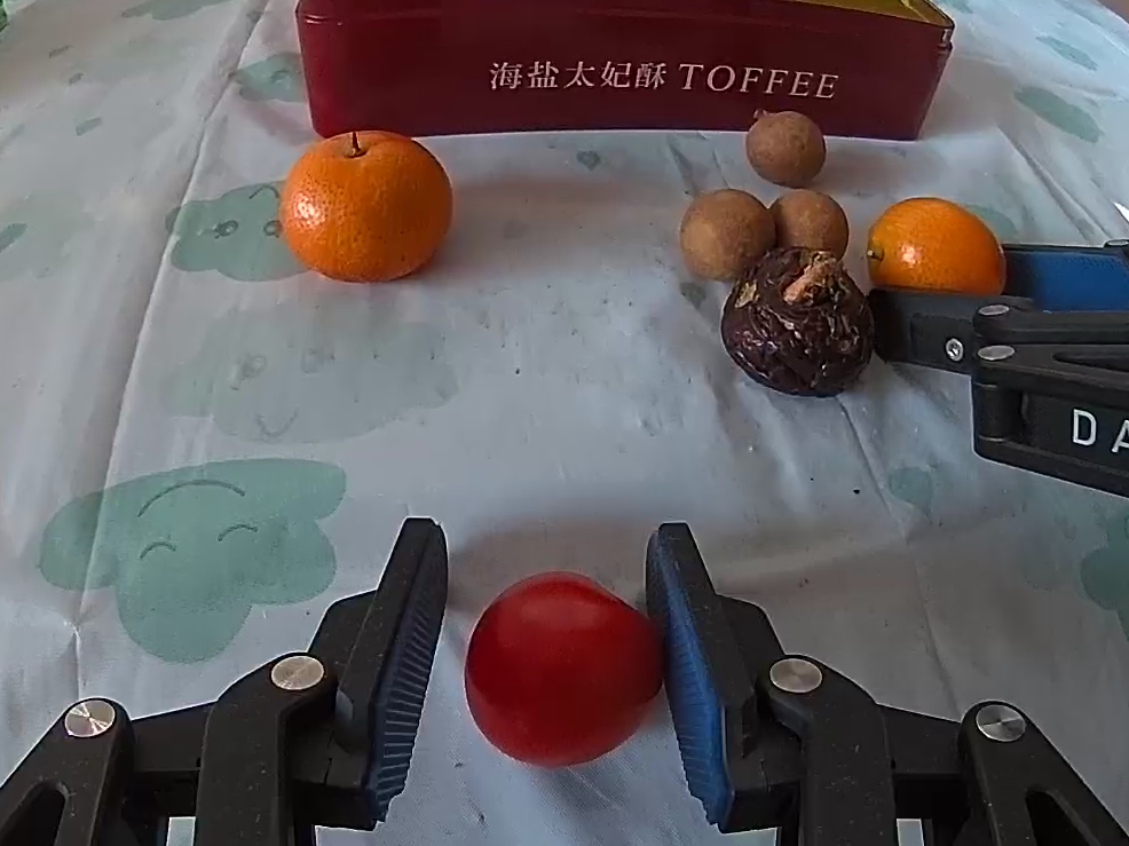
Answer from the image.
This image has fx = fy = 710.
Looking at the dark wrinkled fruit @ (797,317) and the red tomato, the camera sits closer to the red tomato.
The real width of the orange @ (364,203) is roughly 4.1 cm.
As the crow flies, the dark wrinkled fruit @ (797,317) to the red tomato @ (561,673) is 9.2 cm.
